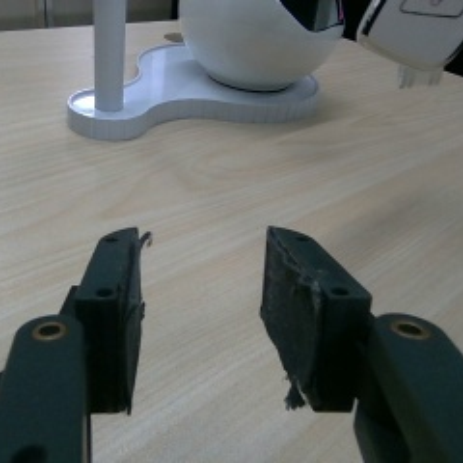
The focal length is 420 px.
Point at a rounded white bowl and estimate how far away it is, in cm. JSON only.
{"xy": [257, 45], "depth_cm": 30.3}
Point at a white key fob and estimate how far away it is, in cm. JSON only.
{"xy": [427, 29], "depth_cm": 18.6}
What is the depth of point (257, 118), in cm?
33.2
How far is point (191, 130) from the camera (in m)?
0.31
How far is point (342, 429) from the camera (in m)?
0.14
